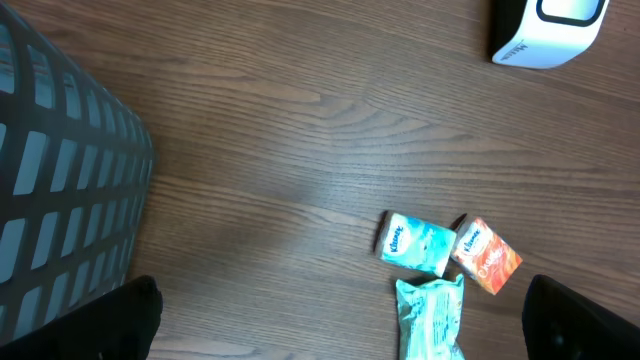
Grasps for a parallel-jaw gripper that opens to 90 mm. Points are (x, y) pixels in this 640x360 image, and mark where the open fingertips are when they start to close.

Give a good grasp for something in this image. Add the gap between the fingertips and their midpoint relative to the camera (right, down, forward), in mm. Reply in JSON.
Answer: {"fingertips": [[404, 270], [417, 212]], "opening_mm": 66, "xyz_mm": [101, 68, 364]}

